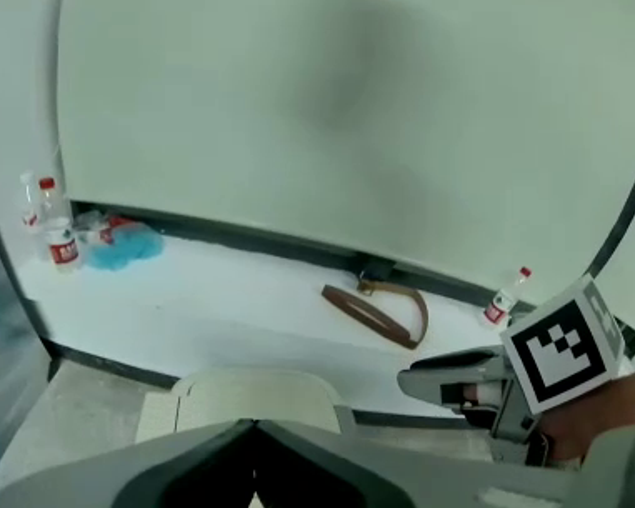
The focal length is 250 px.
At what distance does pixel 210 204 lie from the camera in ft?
1.84

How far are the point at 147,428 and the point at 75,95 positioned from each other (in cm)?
72.0

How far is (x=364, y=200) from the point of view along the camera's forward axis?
0.60 m

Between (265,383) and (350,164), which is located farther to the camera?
(350,164)

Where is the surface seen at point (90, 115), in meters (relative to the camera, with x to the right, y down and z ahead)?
(-0.490, -0.357, 0.410)

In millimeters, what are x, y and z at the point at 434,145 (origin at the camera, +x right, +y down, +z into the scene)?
(258, -236, 546)

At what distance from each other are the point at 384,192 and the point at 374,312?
27.8 cm

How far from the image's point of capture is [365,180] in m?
0.58

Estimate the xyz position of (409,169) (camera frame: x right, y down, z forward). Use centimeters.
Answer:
(20.5, -18.9, 56.9)

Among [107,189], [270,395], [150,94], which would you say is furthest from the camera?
[107,189]

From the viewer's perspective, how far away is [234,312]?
49.3 cm

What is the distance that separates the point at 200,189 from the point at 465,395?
596mm

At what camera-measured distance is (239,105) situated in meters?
0.47

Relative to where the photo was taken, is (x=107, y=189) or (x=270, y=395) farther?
(x=107, y=189)

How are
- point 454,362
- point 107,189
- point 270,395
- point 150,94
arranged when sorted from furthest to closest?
1. point 107,189
2. point 150,94
3. point 270,395
4. point 454,362

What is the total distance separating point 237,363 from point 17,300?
0.61 m

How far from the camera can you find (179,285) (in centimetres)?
50.8

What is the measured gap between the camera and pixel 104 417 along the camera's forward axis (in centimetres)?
44.2

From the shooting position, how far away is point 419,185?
58.9 cm

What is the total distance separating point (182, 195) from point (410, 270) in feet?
2.27

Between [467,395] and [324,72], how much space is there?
0.55m

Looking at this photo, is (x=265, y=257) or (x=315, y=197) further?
(x=265, y=257)

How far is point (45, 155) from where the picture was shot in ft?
1.26
